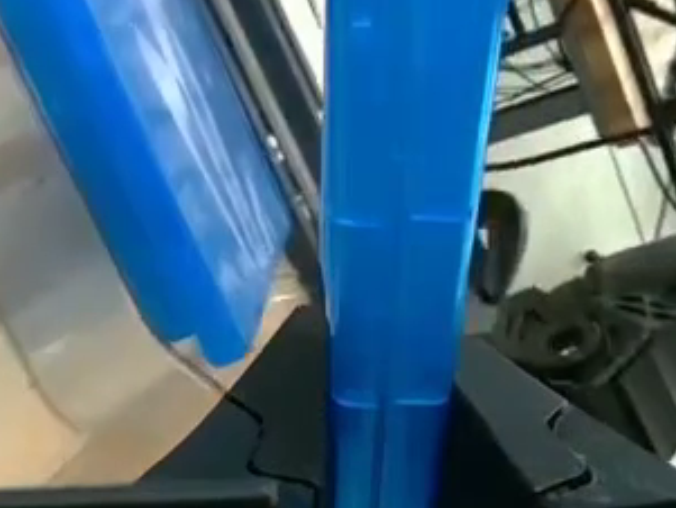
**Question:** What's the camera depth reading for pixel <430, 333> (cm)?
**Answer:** Roughly 7.6 cm from the viewpoint.

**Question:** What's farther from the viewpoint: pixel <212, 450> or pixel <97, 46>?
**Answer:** That's pixel <97, 46>.

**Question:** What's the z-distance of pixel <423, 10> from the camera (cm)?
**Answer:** Approximately 6.1 cm.

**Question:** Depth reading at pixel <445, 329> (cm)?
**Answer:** 7.6 cm.

